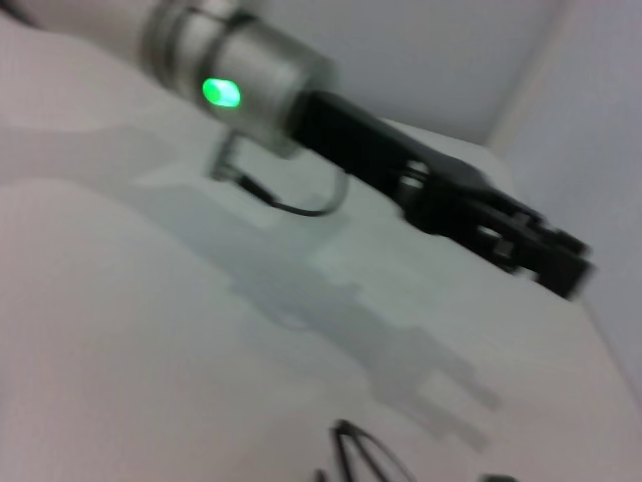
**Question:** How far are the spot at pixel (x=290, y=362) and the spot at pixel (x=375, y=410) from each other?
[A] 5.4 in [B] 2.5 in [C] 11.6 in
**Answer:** [B]

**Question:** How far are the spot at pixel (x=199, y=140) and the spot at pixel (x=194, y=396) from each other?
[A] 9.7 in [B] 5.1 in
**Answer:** [A]

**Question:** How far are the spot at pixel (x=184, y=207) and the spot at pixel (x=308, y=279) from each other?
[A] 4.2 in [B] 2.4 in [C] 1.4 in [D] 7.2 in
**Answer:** [A]

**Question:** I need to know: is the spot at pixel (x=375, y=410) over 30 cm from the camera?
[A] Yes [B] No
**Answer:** [A]

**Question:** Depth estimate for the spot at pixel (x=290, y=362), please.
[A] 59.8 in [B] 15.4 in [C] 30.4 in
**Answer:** [B]

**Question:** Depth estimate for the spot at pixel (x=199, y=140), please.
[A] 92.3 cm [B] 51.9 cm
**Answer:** [B]

